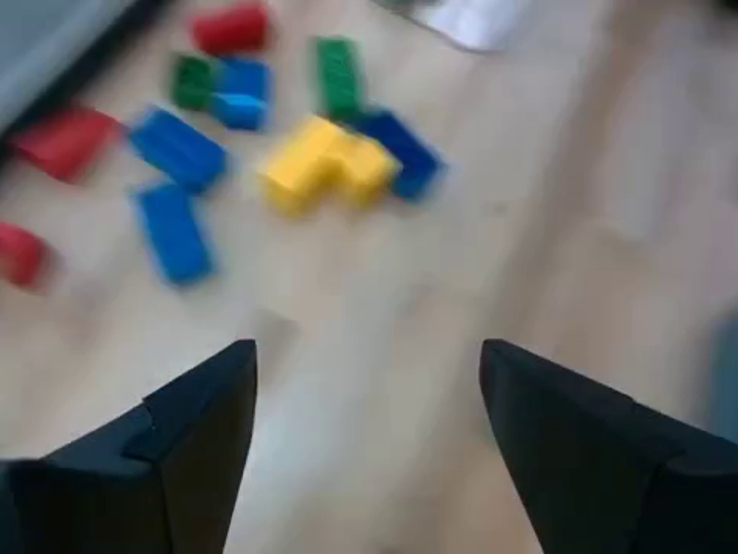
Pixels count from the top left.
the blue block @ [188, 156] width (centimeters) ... 3.6
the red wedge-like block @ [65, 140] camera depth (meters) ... 0.322
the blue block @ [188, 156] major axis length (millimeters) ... 63
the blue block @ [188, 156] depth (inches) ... 12.9
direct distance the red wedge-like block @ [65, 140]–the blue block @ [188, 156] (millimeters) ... 80
